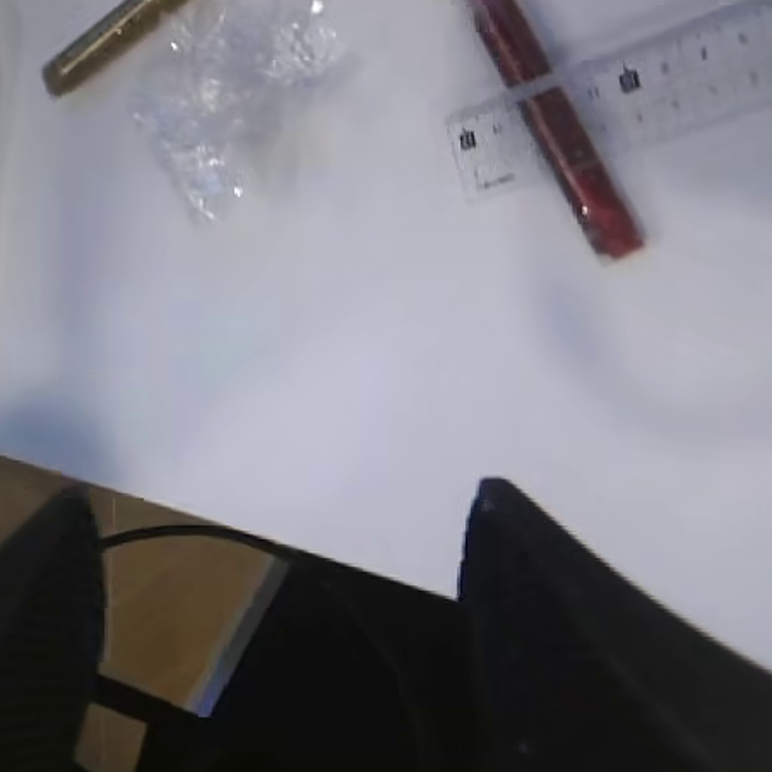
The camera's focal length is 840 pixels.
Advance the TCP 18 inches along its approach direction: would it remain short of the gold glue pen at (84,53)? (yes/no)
No
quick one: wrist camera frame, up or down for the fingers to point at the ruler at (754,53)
Up
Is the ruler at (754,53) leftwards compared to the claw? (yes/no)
No
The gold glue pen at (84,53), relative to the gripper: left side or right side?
Left
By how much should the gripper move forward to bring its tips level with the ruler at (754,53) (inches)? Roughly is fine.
About 5 inches
